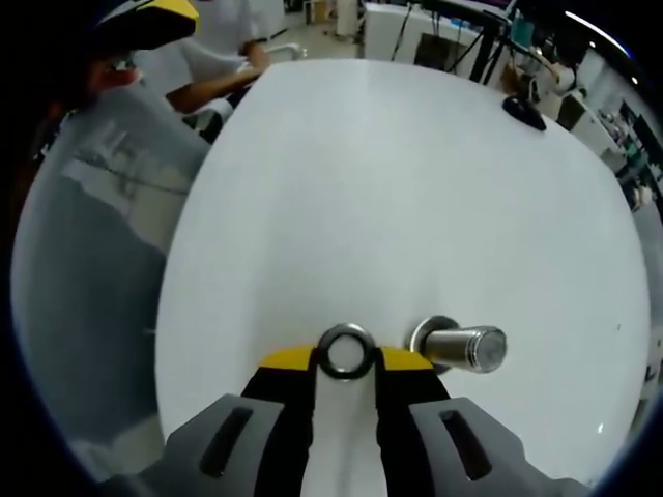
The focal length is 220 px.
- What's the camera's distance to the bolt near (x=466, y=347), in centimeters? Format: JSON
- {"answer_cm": 6.5}
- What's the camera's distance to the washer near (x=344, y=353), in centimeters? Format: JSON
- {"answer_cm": 12.2}
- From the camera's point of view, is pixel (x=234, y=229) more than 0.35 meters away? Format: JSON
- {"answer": false}
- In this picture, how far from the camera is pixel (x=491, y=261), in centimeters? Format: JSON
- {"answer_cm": 14.2}
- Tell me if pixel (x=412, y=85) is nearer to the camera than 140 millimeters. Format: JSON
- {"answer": false}
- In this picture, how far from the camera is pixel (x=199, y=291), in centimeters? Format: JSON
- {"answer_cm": 13.6}
